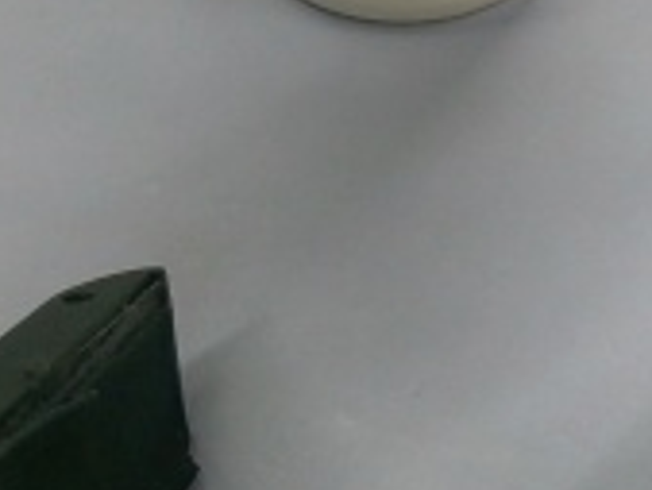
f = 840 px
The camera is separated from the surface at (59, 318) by 83 mm.
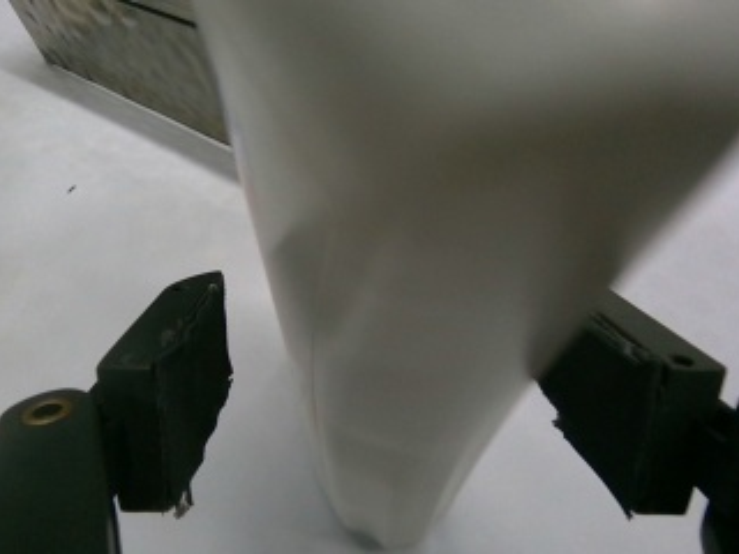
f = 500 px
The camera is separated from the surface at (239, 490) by 190 mm.
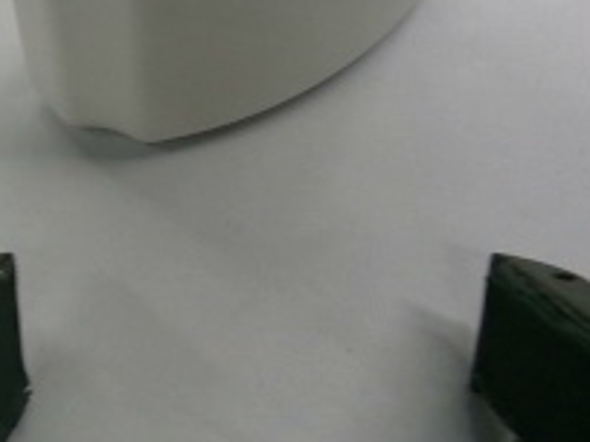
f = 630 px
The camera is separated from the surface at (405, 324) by 113 mm.
